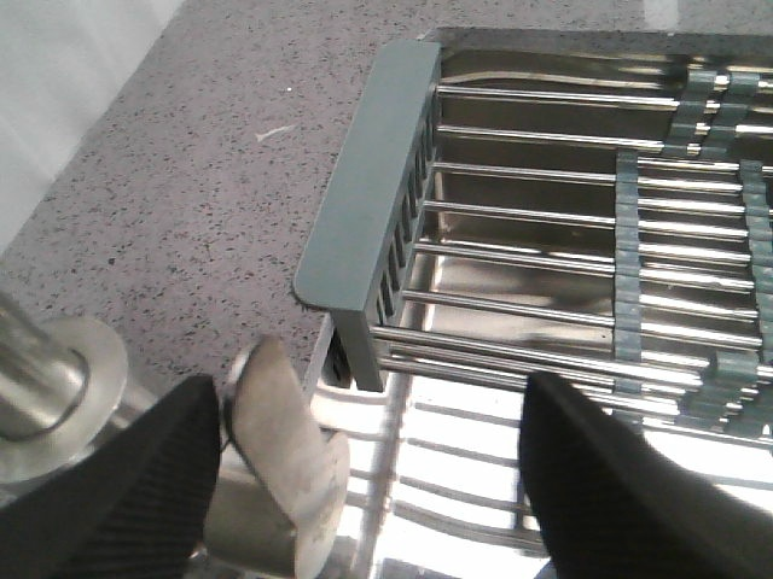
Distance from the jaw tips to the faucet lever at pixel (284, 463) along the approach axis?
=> 0.6 cm
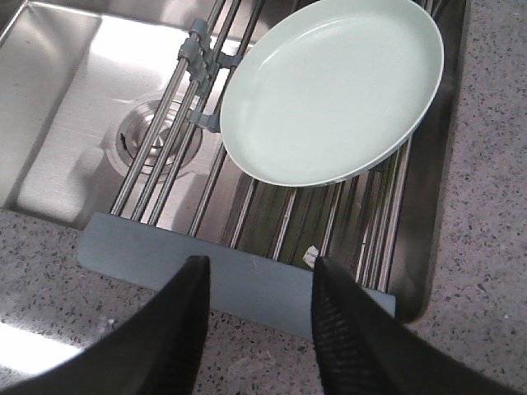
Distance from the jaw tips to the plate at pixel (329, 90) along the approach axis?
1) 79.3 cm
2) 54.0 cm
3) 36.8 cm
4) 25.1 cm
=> 4
